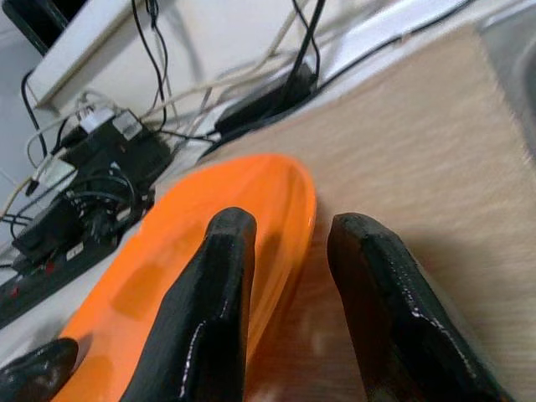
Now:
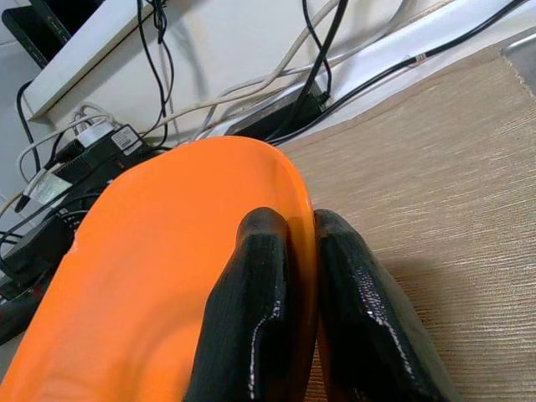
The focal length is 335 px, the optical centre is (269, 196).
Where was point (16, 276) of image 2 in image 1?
[29, 254]
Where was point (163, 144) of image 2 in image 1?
[163, 127]
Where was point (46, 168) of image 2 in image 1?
[52, 154]
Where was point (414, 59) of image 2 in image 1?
[400, 38]
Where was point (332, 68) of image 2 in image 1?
[322, 48]
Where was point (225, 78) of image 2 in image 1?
[220, 61]
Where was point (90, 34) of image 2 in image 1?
[87, 21]
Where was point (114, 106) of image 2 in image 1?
[114, 92]
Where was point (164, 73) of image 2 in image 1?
[160, 56]
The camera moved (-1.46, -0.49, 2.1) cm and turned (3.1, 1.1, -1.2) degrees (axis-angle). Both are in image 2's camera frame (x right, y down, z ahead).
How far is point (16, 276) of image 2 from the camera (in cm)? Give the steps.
Same point in image 1: (29, 254)
Lens distortion: small
Without the rotation = (29, 254) rotated by (-3.1, -1.1, 1.2) degrees = (15, 269)
Shift in y = 269 - 276 = -7 px, too small to triangulate
Depth: about 33.6 cm
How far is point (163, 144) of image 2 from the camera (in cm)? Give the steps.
Same point in image 1: (163, 127)
Lens distortion: small
Without the rotation = (163, 127) rotated by (-3.1, -1.1, 1.2) degrees = (158, 143)
Shift in x = 158 - 163 = -5 px, too small to triangulate
Depth: about 53.8 cm
